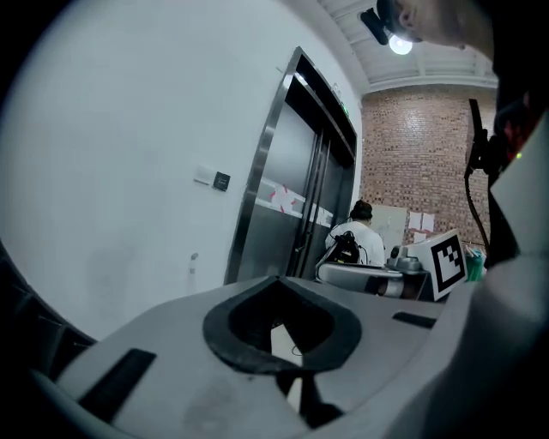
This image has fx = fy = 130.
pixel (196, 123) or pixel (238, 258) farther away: pixel (238, 258)
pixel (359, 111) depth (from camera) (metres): 2.67
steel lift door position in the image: (292, 198)
